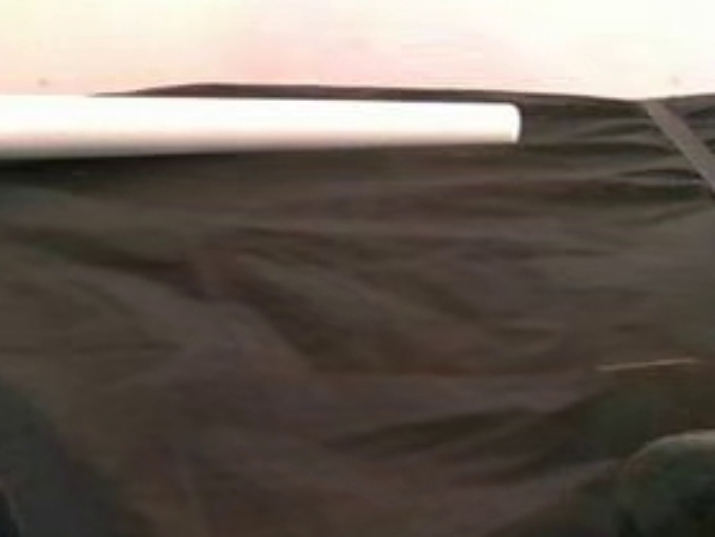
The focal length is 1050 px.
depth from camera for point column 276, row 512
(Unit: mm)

228

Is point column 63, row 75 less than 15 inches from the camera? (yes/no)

no

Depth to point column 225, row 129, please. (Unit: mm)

529

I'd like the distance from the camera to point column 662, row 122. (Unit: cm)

56.7

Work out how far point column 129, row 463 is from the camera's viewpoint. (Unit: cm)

25.0

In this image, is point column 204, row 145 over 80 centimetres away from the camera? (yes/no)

no

